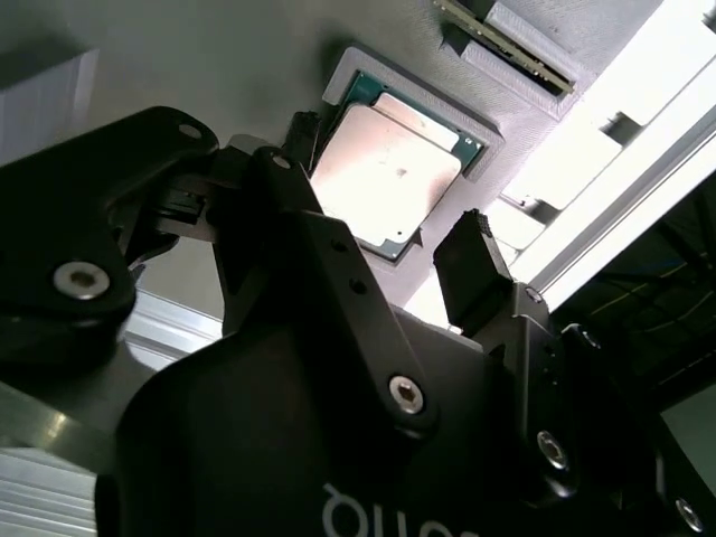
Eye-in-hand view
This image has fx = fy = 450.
Seen from the camera, the spot at pixel [103, 293] lies at a depth of 6.4 cm.
In this image, the depth of the spot at pixel [562, 311] is roughly 128.3 cm.
Between the spot at pixel [570, 467] and the spot at pixel [657, 24], the one that lies farther from the camera is the spot at pixel [657, 24].
Looking through the camera, the spot at pixel [304, 139] is about 13.1 cm away.
The distance from the camera to the spot at pixel [678, 496] is 8.3 cm.
The camera is separated from the spot at pixel [429, 430] by 6.6 cm.
